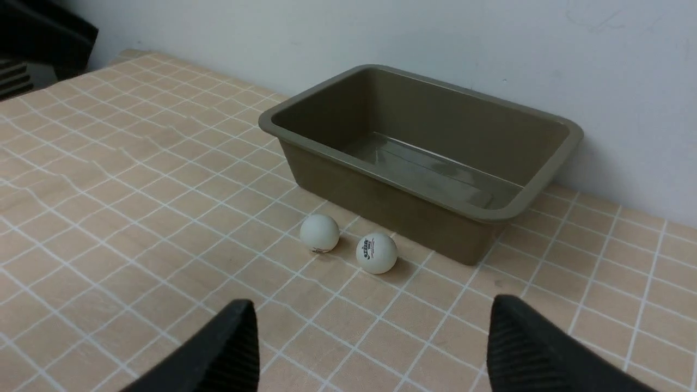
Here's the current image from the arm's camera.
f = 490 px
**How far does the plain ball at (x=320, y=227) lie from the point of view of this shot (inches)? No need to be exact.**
It's about 19 inches away.

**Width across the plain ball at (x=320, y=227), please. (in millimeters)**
About 40 millimeters, judging by the image.

